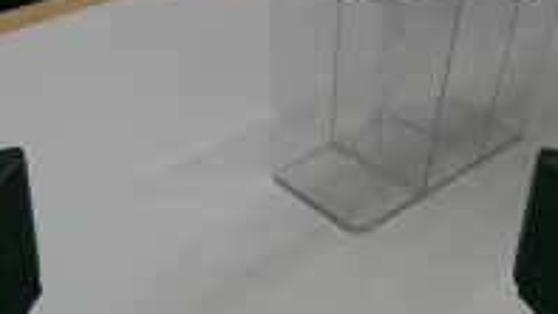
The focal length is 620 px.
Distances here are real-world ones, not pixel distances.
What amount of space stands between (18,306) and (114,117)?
10.91 inches

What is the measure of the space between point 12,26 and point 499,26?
41.6 cm

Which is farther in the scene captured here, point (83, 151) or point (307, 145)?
point (83, 151)

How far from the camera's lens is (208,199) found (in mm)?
291

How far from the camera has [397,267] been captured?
0.830 feet

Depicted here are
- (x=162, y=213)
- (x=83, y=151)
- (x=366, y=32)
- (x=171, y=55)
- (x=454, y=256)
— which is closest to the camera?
(x=366, y=32)

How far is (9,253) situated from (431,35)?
19.0 cm

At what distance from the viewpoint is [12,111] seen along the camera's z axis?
14.23 inches

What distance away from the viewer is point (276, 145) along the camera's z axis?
0.952 feet

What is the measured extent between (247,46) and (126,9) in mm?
126

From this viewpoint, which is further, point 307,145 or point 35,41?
point 35,41

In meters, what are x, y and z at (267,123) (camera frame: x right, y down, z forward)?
(-0.007, -0.019, 0.351)

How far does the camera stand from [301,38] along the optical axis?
0.822 feet

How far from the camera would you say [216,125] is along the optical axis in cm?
34.7

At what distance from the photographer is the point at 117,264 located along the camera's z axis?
253mm

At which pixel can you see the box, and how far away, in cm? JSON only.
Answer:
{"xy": [420, 69], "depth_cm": 24.4}

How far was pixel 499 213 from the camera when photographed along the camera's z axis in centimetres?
28.2

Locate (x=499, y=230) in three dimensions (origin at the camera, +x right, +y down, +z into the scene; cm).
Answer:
(9.5, 3.2, 27.2)
